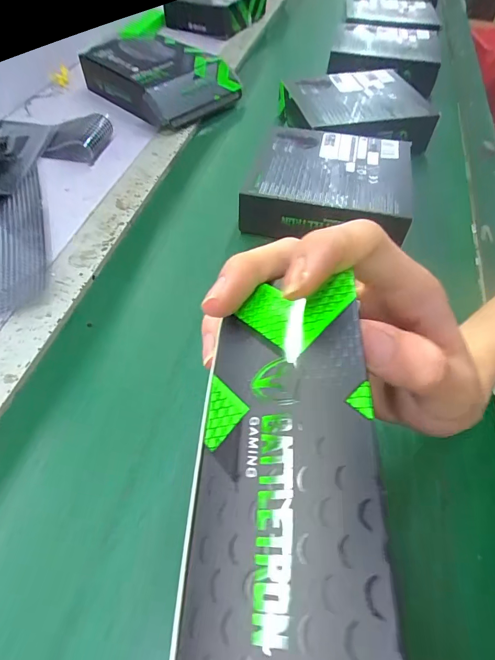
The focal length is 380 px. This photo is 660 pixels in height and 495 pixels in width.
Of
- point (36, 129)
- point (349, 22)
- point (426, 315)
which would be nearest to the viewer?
point (426, 315)

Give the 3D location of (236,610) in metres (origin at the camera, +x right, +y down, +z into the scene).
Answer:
(-0.003, 0.065, 0.089)

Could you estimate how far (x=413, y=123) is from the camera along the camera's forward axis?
52.7 cm

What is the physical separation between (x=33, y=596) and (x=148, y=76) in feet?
2.115

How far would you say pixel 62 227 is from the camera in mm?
441

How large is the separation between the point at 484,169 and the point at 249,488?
61.2 cm

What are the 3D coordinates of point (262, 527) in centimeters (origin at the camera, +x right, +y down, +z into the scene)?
(0.4, 5.0, 9.7)

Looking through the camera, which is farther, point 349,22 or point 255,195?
point 349,22

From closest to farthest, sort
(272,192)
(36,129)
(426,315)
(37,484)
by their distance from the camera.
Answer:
(426,315) < (37,484) < (272,192) < (36,129)

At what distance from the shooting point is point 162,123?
55.9 cm

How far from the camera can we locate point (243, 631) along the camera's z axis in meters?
0.086

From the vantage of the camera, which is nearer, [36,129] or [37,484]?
[37,484]

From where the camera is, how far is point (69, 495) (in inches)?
11.24

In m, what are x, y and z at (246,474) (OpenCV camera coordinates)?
(0.000, 0.041, 0.107)

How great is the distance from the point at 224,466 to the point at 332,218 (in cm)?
35.2

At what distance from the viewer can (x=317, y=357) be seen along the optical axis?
0.118m

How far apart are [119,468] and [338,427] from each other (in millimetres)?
245

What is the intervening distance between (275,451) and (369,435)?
0.026m

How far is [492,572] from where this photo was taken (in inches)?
10.30

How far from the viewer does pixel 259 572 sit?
9.2cm

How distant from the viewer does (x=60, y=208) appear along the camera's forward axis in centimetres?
46.3

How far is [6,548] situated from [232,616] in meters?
0.255
